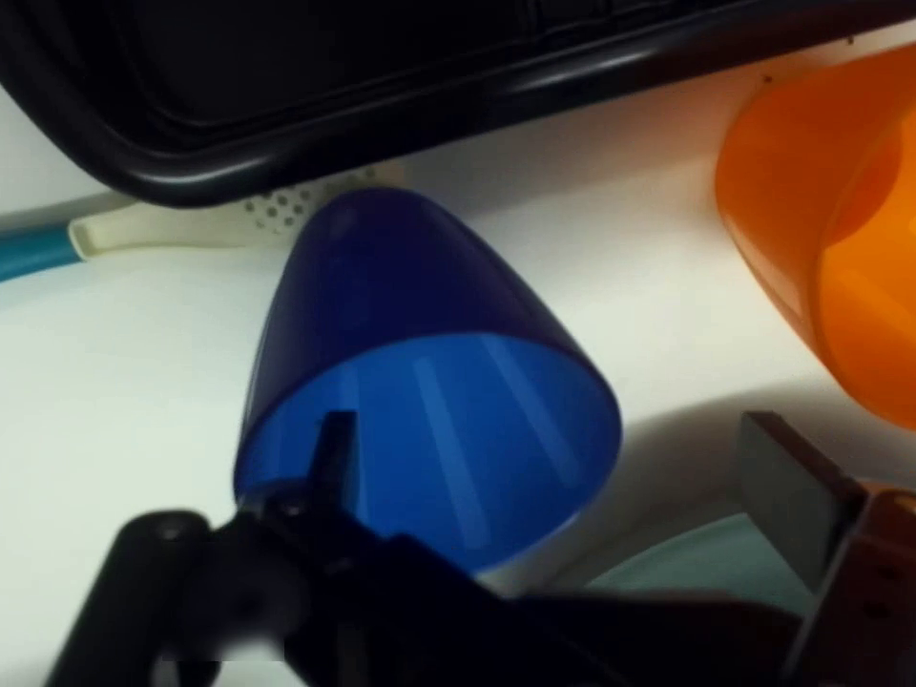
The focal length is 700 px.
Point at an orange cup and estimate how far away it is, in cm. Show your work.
Pixel: (797, 181)
Endpoints: (864, 57), (864, 407)
Span in the image = 407 − 57 = 350 px
True span ≈ 7.1 cm
Distance from the camera = focal length × true span / span in the image = 700 × 7.1 / 350 = 14.2 cm
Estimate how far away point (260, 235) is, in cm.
19.2
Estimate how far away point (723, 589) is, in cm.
25.6
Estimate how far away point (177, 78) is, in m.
0.181
